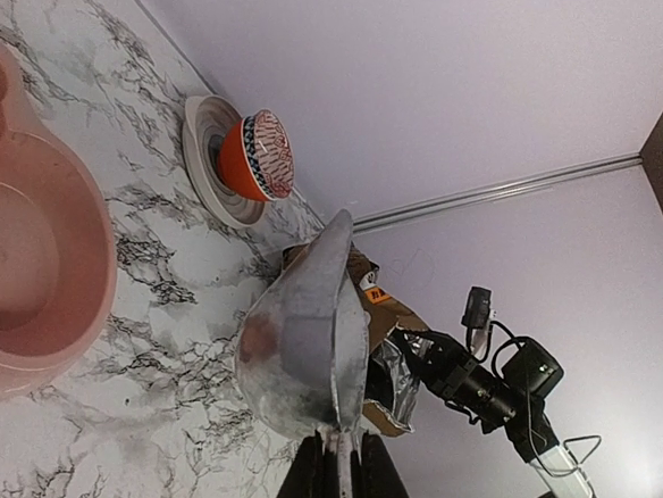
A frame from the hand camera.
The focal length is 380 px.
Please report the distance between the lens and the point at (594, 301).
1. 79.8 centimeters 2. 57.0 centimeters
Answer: 1. 79.8 centimeters
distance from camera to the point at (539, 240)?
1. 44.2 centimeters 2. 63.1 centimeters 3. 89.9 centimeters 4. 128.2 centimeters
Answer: 3. 89.9 centimeters
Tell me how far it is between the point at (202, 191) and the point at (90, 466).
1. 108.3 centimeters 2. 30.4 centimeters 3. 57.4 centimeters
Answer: 2. 30.4 centimeters
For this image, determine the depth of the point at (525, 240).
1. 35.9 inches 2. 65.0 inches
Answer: 1. 35.9 inches
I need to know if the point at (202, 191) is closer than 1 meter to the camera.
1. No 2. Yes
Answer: 2. Yes
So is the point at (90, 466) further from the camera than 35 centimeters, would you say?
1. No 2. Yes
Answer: 1. No
